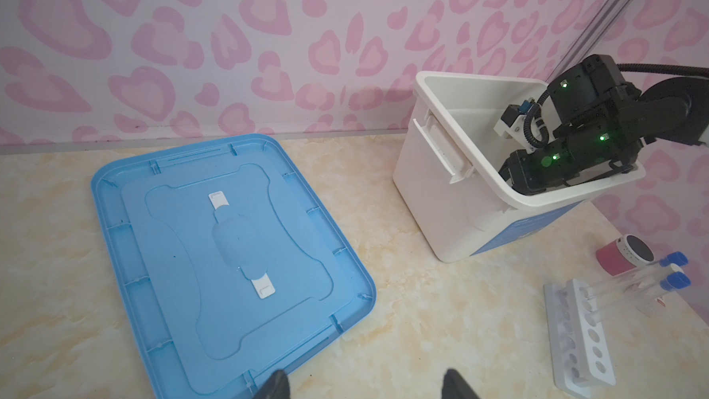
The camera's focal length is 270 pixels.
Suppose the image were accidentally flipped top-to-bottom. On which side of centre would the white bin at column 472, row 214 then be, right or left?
right
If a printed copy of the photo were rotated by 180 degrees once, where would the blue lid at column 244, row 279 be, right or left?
right
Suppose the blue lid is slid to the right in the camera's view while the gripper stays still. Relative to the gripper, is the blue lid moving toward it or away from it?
toward it
